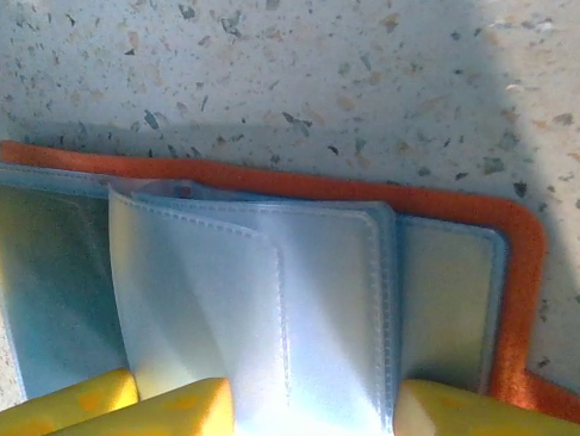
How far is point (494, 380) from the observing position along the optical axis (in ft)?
0.268

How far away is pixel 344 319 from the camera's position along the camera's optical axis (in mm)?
84

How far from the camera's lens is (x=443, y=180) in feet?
0.260

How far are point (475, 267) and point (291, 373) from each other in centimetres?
4.1

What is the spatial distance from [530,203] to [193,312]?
0.222 feet

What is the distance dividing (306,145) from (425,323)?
0.040 m

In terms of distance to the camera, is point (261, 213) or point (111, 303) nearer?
point (261, 213)

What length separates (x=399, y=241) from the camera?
0.083 meters

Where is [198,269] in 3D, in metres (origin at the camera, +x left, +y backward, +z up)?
(0.018, -0.094, -0.010)

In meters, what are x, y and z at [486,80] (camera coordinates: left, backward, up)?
(-0.031, -0.072, 0.022)

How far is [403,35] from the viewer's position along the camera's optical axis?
0.077m

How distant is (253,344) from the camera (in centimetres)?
9.4

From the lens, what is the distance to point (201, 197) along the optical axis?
0.106 meters

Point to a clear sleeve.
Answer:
(285, 296)

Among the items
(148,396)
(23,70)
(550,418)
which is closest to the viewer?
(550,418)

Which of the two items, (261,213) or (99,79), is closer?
(261,213)

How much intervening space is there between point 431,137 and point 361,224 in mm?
19

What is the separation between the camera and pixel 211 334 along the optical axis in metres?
0.098
